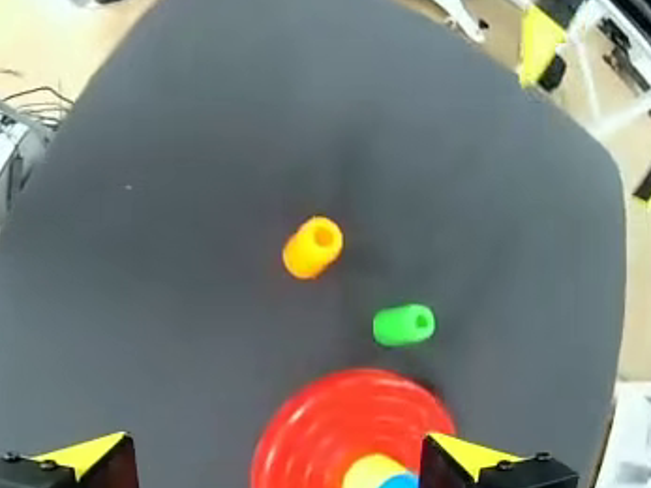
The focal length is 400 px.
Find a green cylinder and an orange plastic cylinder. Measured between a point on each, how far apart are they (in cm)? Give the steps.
Green cylinder: at (409, 323), depth ≈ 26.7 cm
Orange plastic cylinder: at (308, 252), depth ≈ 26.2 cm
Difference in the image plane ≈ 8.5 cm
Depth difference = 26.7 - 26.2 = 0.5 cm
Distance = √(difference in the image plane² + depth difference²) = √(8.5² + 0.5²) = 8.5 cm
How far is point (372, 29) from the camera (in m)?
0.366
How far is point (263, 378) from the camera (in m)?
0.290
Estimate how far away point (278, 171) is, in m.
0.315
